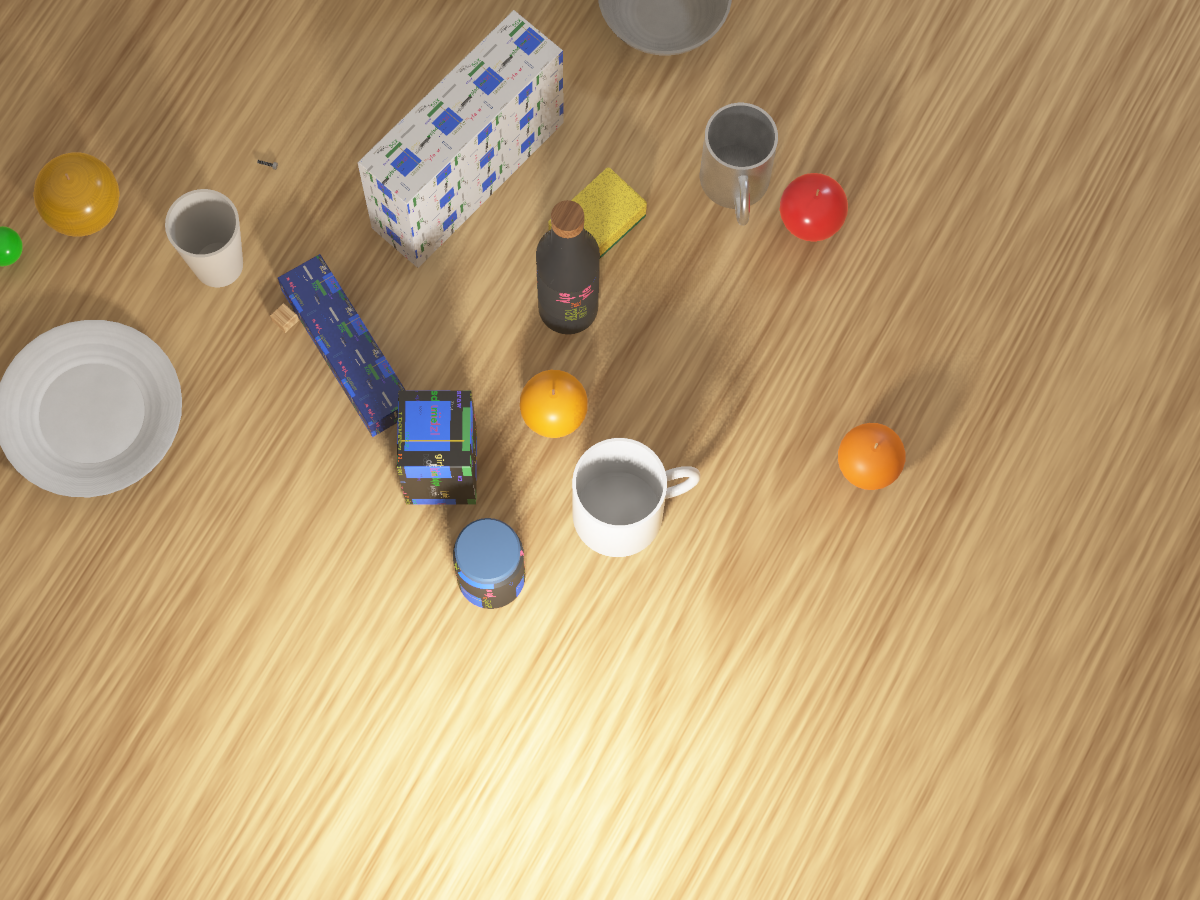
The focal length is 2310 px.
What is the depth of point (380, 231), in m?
2.30
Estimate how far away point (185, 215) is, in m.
2.24
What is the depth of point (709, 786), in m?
2.16
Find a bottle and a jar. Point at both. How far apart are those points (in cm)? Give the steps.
Bottle: pixel (567, 271), depth ≈ 214.2 cm
Jar: pixel (489, 563), depth ≈ 210.9 cm
Offset in the image plane ≈ 27.9 cm
Depth offset = 214.2 - 210.9 = 3.3 cm
Distance = √(offset in the image plane² + depth offset²) = √(27.9² + 3.3²) = 28.1 cm
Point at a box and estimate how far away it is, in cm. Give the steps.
Position in the image: (464, 139)
Edges: (373, 229), (556, 46)
Size in the image = √((556 - 373)² + (229 - 46)²) = 259 px
True size ≈ 26.1 cm
Distance from the camera = focal length × true size / size in the image = 2310 × 26.1 / 259 = 232.8 cm
